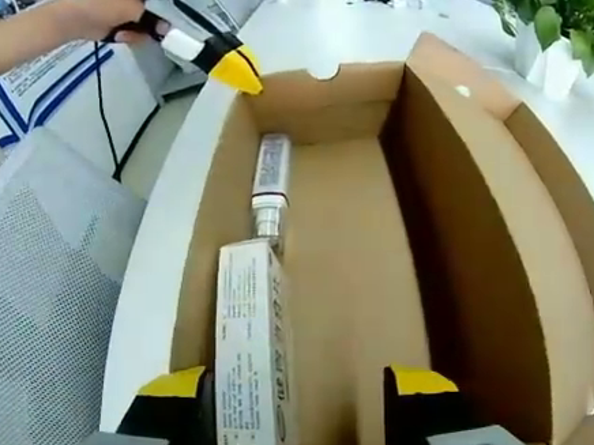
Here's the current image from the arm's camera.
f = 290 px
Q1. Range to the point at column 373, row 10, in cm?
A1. about 70.4 cm

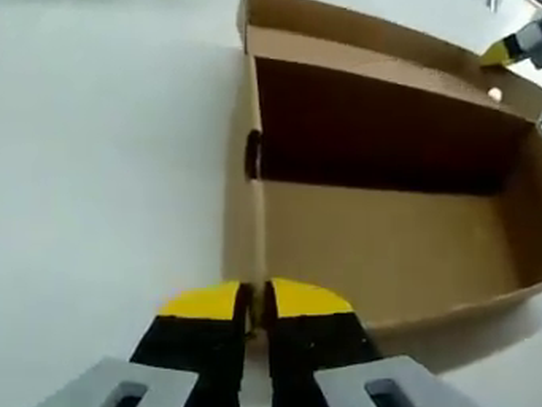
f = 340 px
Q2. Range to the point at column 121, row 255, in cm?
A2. about 19.4 cm

